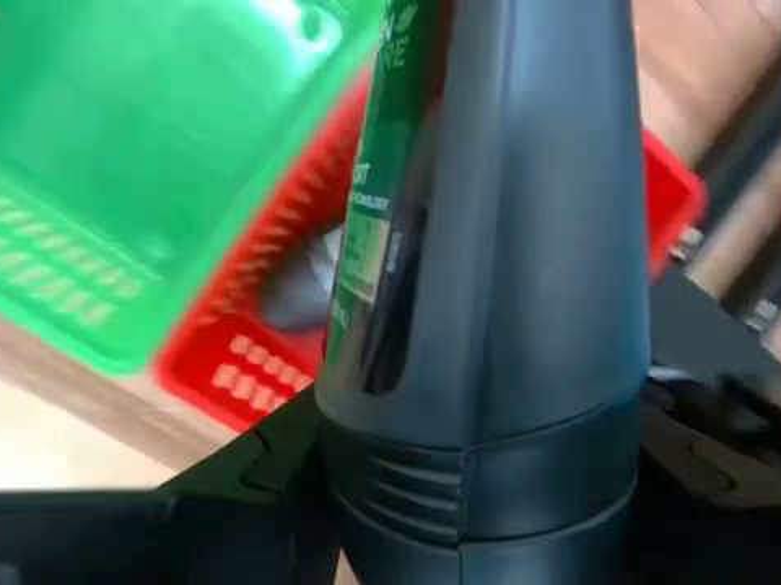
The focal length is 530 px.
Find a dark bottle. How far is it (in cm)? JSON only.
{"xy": [482, 372], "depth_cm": 5.8}
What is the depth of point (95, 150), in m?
0.19
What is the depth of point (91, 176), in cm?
18.9
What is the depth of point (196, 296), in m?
0.15
